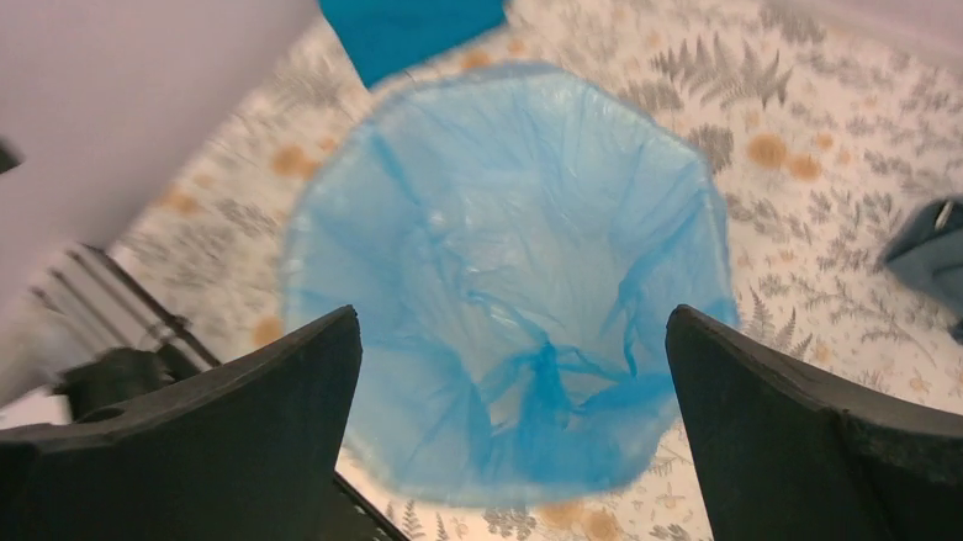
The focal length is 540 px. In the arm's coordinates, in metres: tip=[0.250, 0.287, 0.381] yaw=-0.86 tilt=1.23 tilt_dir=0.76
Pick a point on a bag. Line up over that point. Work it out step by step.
Bag: pixel (508, 223)
Where the gripper would land: (585, 409)
Gap right in the image ≈ -0.038 m
Gap up in the image ≈ 0.116 m
Image right, in the arm's axes = (cos(yaw), sin(yaw)) = (cos(-0.86), sin(-0.86)) = (0.652, -0.758)
Image up, in the arm's axes = (-sin(yaw), cos(yaw)) = (0.758, 0.652)
Move = gap right * image right + gap up * image up = -0.038 * (0.652, -0.758) + 0.116 * (0.758, 0.652) = (0.063, 0.104) m
New position = tip + move = (0.250, 0.287) + (0.063, 0.104) = (0.313, 0.391) m
Length of the move = sqrt(0.063^2 + 0.104^2) = 0.122 m
Lined up to begin with (within 0.02 m)? 0.122 >= 0.02, so no
